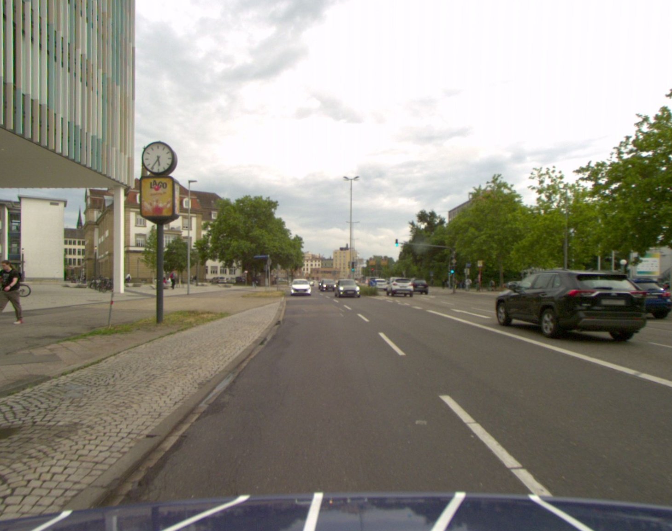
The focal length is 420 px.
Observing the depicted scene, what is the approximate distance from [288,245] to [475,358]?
217ft

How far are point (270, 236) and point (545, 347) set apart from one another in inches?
2498

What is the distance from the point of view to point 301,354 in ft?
29.0

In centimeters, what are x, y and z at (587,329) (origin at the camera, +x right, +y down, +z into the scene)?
(512, 133, 876)

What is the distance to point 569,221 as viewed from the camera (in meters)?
36.0

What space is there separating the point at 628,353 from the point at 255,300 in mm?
21681

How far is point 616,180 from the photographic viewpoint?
26.0 meters

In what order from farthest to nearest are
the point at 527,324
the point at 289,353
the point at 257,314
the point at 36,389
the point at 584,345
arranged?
1. the point at 257,314
2. the point at 527,324
3. the point at 584,345
4. the point at 289,353
5. the point at 36,389

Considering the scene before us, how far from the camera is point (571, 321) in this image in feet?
30.3

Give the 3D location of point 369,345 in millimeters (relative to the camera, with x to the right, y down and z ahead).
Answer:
(792, 1984, 10288)

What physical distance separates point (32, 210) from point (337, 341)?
219ft

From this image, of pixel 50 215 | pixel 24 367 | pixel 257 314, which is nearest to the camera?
pixel 24 367

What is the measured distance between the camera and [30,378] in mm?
6324

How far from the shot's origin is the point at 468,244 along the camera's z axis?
4857cm

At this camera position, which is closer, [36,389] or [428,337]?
[36,389]

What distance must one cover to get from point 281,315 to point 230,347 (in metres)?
8.63

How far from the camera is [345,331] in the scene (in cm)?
1315

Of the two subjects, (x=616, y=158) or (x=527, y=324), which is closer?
(x=527, y=324)

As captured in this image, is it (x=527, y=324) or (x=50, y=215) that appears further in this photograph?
(x=50, y=215)

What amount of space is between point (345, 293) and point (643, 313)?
2453cm

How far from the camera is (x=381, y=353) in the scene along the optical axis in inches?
358

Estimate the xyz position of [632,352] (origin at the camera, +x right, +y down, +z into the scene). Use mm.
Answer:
(6556, 1958, 9542)

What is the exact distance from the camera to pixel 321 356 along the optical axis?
865 cm
